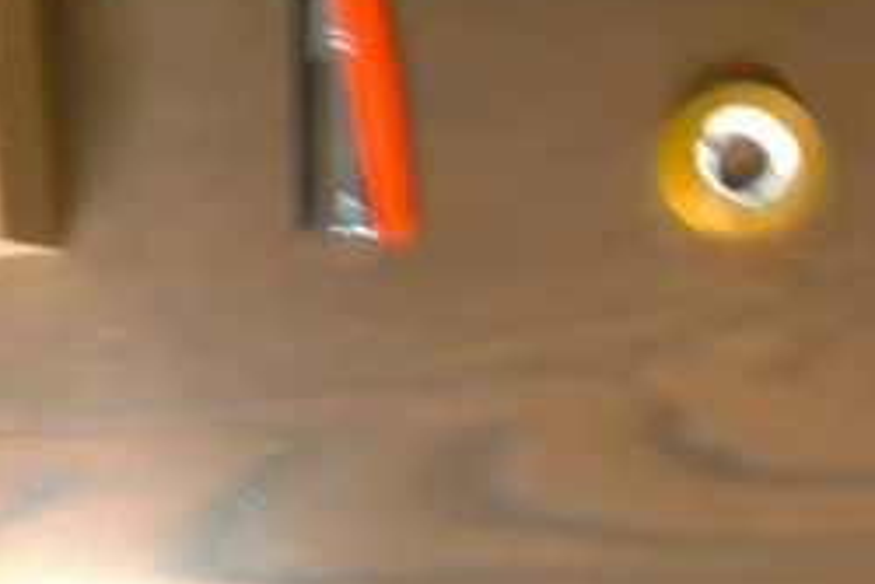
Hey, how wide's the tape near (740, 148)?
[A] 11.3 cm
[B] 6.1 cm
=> [B] 6.1 cm
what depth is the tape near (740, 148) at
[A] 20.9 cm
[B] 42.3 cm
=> [B] 42.3 cm
